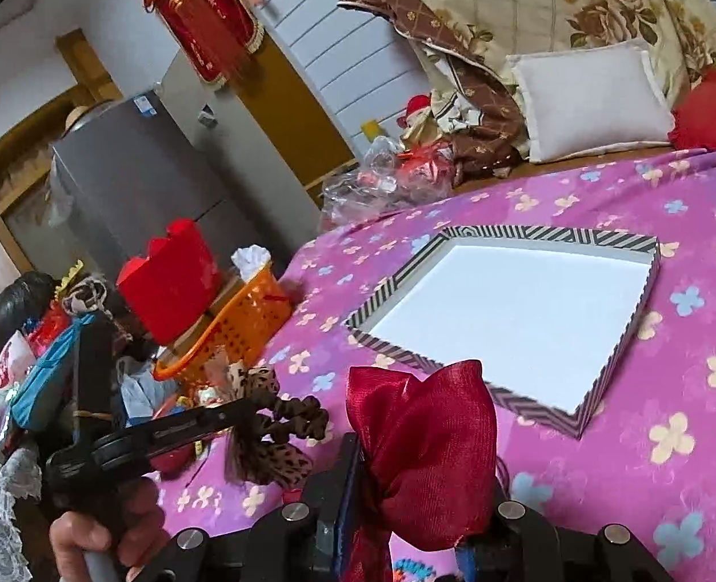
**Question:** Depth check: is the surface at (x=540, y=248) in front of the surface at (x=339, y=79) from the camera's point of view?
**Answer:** Yes

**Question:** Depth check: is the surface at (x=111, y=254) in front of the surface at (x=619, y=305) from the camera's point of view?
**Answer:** No

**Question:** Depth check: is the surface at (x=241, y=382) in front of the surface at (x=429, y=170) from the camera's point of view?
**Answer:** Yes

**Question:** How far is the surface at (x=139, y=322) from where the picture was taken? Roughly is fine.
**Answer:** ~1.20 m

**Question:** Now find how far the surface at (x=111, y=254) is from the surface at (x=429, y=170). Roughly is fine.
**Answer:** ~1.18 m

